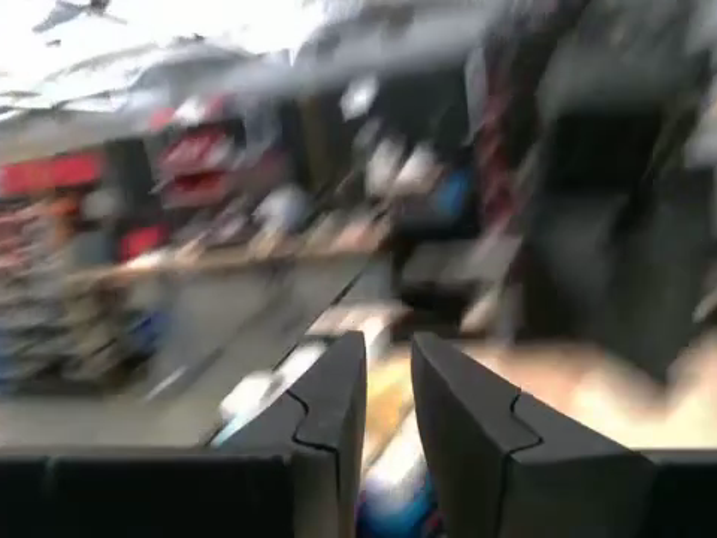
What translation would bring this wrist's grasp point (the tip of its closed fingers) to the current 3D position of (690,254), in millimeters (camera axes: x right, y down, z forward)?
(121, -25, 78)

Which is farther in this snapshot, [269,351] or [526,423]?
[269,351]

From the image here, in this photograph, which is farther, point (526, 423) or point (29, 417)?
point (29, 417)

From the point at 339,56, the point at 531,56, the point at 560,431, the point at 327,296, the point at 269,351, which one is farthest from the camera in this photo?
the point at 339,56

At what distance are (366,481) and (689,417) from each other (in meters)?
0.368

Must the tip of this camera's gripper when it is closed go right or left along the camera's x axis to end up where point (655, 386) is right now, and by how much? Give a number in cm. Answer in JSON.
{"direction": "right", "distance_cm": 8.8}

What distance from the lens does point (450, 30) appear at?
159.74 inches

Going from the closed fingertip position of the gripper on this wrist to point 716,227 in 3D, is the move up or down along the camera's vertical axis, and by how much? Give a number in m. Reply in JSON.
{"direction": "up", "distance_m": 0.037}

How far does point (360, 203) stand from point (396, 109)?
7.482ft

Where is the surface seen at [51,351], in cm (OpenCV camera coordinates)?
(-178.6, 48.2, 274.3)

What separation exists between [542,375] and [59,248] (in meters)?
2.549

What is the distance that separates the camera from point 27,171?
2.482 meters

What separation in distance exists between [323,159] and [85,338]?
2.512 metres

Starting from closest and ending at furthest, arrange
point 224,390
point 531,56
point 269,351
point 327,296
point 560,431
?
point 560,431 < point 531,56 < point 224,390 < point 269,351 < point 327,296

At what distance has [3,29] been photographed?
12.541ft

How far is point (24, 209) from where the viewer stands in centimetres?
254.2

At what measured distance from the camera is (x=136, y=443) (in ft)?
7.386

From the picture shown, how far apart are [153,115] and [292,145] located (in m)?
1.254

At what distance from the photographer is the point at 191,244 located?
253.2cm

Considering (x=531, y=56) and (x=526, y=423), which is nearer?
(x=526, y=423)

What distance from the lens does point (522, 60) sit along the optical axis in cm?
25.2

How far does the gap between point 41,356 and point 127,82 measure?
99.63 inches

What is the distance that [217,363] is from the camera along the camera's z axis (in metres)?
3.005

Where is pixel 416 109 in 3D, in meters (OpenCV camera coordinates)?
(0.494, -1.373, 4.199)

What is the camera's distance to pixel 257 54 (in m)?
4.170

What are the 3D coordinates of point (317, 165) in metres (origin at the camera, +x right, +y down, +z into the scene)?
(-0.373, -0.934, 4.360)

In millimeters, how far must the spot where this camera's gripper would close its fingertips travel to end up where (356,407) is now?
33
